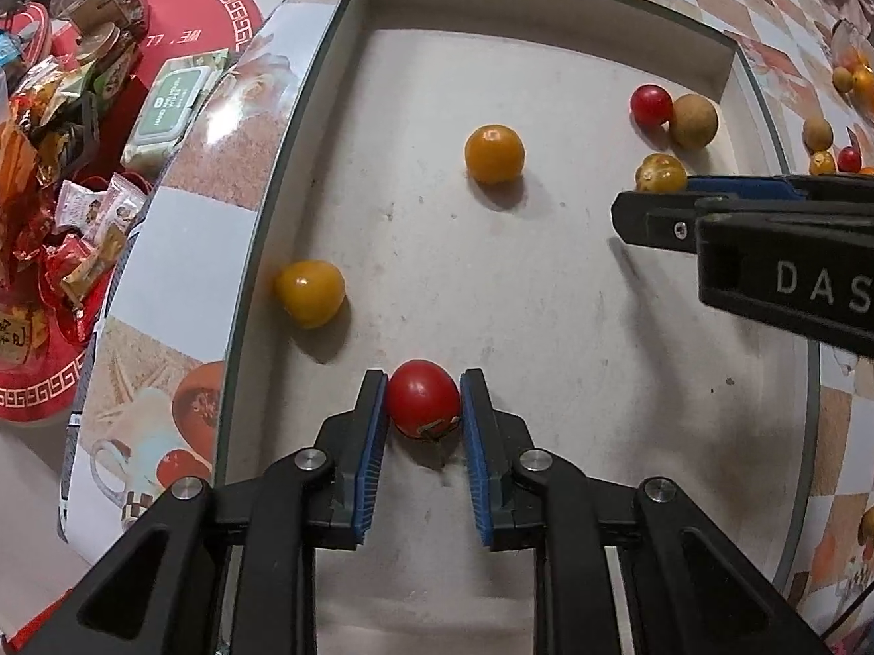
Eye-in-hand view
Input: Suppose the tray @ 592,337 gets bumped rightward in the photo. Does that move it toward the centre?
Output: no
Input: To push the tray @ 592,337 out of the shot without it ever being centred, should the camera turn left or right?
Output: left
